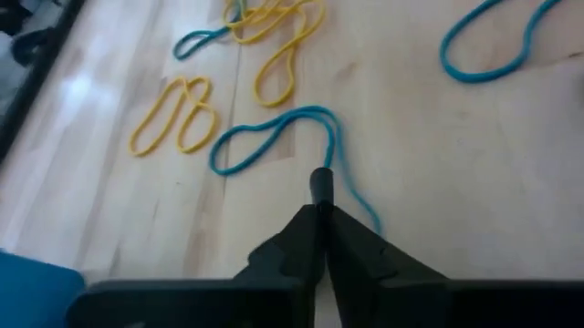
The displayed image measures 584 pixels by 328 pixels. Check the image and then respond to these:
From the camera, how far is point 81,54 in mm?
389

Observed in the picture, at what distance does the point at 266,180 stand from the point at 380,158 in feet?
0.191

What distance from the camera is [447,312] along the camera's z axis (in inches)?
1.40

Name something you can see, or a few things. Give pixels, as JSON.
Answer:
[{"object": "teal rubber band", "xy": [260, 145]}]

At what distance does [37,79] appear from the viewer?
41.5cm

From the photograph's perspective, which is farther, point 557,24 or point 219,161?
point 219,161

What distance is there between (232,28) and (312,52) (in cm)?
8.9

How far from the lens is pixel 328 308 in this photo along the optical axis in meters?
0.114

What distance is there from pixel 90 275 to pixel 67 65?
0.347 meters

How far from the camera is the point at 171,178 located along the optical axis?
192 mm

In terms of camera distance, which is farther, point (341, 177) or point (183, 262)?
point (183, 262)

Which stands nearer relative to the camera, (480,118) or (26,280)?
(480,118)

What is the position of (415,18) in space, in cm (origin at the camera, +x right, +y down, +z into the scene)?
(6.3, -7.7, 15.2)

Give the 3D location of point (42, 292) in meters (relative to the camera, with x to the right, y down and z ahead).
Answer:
(-0.141, 0.070, 0.164)

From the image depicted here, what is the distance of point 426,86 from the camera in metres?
0.133

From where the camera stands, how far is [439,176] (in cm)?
11.4

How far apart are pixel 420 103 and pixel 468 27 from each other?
0.044 meters

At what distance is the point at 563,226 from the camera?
0.091 meters
